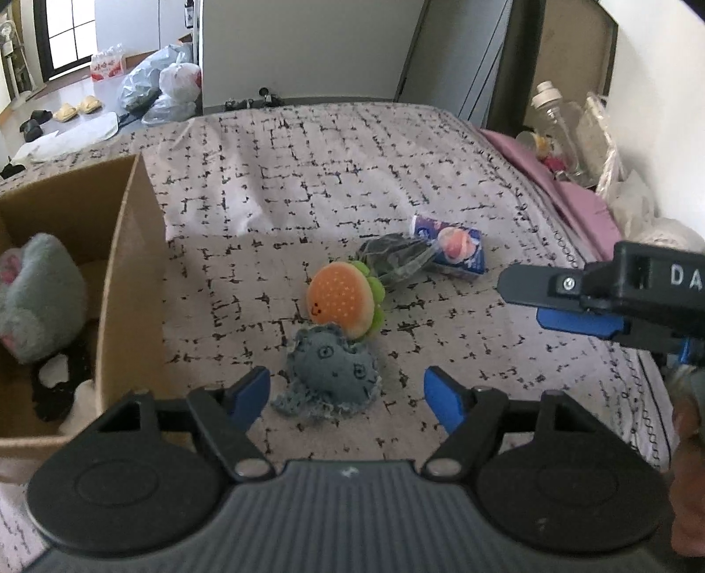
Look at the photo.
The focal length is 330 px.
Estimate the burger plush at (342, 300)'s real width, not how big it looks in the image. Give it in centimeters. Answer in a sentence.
Edge to edge, the burger plush at (342, 300) spans 5.5 centimeters.

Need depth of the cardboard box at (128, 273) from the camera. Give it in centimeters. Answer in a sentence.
The camera sees the cardboard box at (128, 273) at a depth of 14.3 centimeters.

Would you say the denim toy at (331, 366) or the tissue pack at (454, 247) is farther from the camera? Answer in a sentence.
Between the denim toy at (331, 366) and the tissue pack at (454, 247), the greater distance from the camera belongs to the tissue pack.

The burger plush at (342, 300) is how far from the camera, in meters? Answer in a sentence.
From the lens, the burger plush at (342, 300) is about 0.224 meters away.

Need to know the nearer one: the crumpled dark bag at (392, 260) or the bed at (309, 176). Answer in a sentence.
Out of the crumpled dark bag at (392, 260) and the bed at (309, 176), closest to the camera is the crumpled dark bag.

